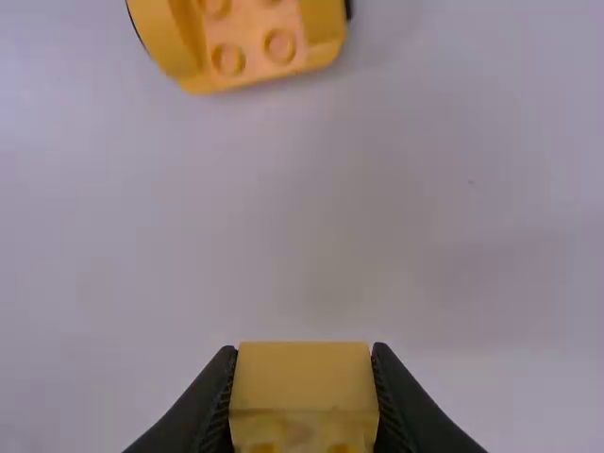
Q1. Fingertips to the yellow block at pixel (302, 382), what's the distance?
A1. 14 mm

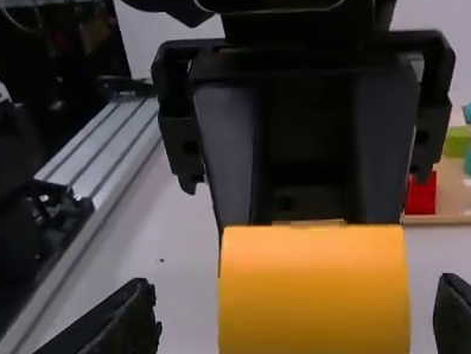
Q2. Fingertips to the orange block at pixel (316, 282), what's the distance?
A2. 21 mm

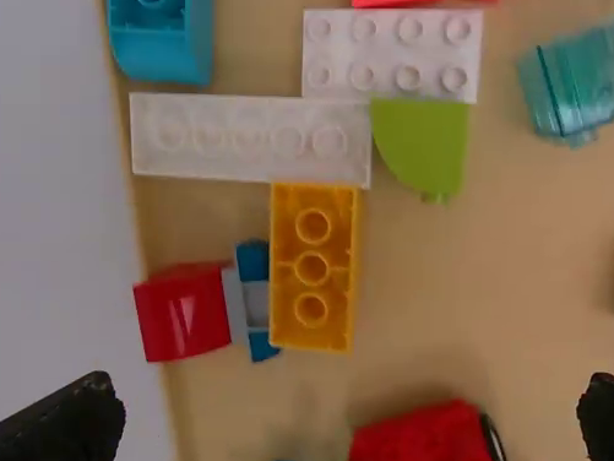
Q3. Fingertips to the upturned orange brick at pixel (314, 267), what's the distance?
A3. 93 mm

